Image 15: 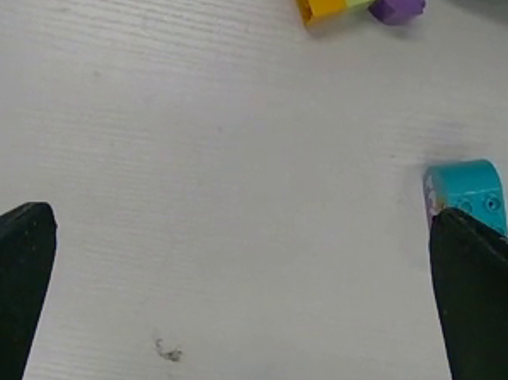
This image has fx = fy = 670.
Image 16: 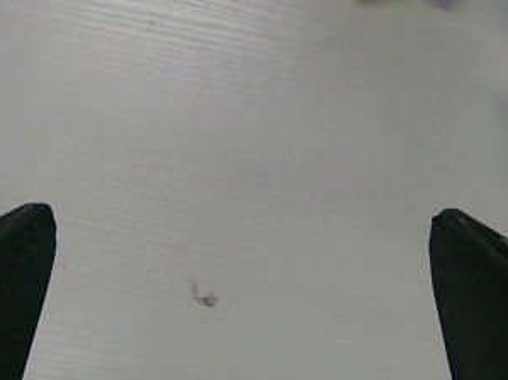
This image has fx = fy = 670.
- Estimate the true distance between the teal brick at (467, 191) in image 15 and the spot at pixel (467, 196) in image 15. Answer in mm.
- ~3 mm.
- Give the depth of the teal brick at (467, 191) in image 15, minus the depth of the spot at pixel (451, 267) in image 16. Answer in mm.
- 224 mm.
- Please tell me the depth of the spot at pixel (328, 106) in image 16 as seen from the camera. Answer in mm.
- ~394 mm.
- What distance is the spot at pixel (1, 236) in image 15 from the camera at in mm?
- ~123 mm.
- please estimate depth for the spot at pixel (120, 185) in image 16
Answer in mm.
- ~384 mm.
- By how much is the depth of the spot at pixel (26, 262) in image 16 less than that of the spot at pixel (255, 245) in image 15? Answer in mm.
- 249 mm.
